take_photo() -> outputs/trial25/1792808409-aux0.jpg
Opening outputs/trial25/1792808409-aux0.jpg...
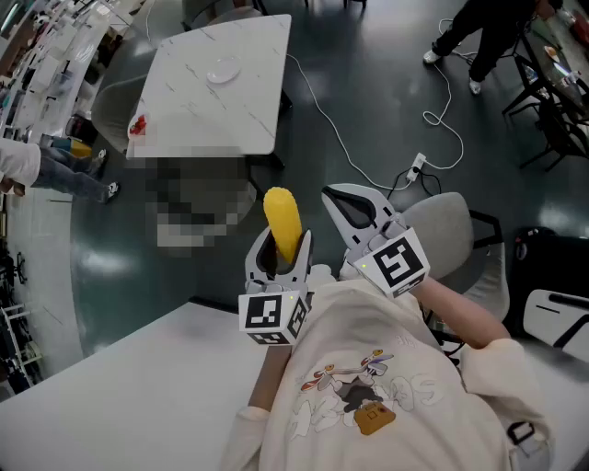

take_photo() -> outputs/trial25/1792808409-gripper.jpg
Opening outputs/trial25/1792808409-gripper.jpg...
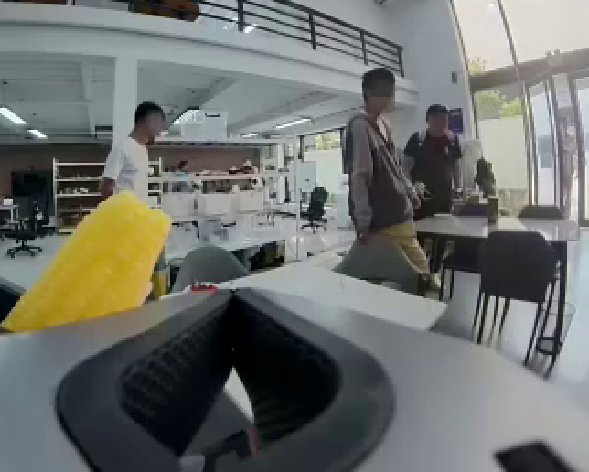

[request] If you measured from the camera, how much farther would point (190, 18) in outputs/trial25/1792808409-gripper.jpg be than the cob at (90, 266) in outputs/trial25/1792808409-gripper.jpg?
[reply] About 2.40 m
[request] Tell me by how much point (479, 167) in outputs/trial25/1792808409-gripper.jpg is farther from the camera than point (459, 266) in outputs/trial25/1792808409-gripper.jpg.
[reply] About 2.07 m
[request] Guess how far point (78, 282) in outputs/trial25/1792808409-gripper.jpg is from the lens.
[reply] About 0.11 m
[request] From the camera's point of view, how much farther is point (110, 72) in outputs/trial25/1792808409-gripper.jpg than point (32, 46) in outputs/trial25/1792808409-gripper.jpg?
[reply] About 1.27 m
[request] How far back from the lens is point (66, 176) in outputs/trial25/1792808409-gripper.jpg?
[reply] About 4.71 m
